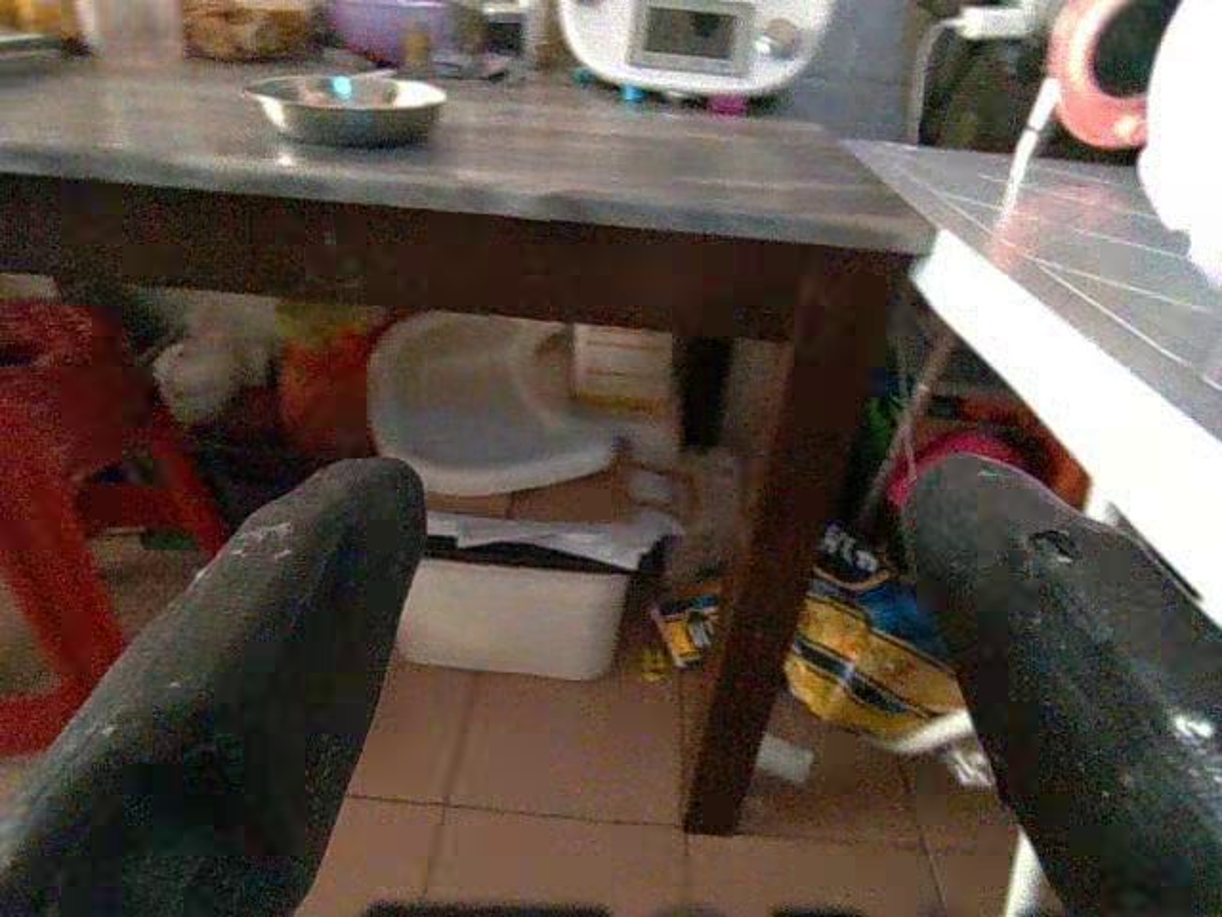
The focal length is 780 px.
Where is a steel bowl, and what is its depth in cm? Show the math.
Pixel: (371, 109)
Edges: (264, 110), (440, 110)
Apparent span = 440 - 264 = 176 px
True span: about 11.2 cm
Depth = focal length * true span / apparent span = 780 * 11.2 / 176 = 49.6 cm
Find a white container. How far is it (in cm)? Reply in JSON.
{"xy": [472, 616], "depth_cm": 91.5}
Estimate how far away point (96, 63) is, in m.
0.694
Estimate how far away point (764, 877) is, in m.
0.810
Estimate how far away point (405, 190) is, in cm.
45.0
